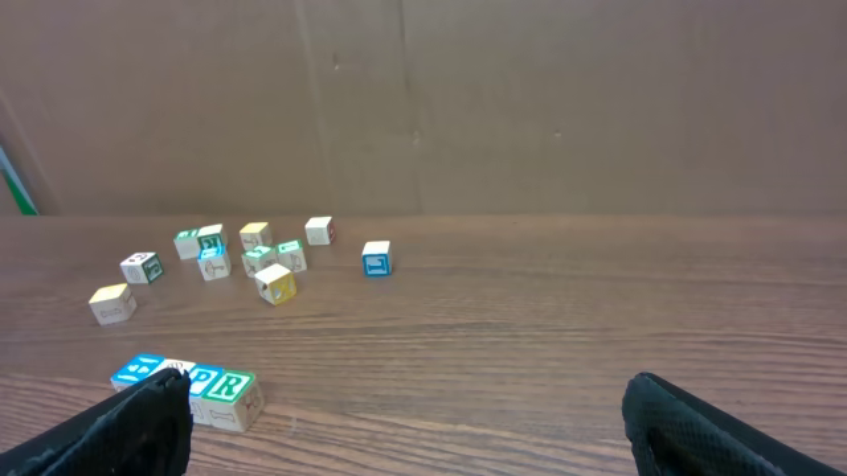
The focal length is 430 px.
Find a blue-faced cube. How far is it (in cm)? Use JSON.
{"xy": [377, 249], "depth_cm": 49.4}
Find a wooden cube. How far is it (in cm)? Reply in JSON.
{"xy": [274, 278], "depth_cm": 45.9}
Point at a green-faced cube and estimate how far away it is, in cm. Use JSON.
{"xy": [233, 401], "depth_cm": 30.5}
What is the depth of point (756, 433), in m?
0.067
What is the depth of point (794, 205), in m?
0.532
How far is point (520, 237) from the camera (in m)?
0.554
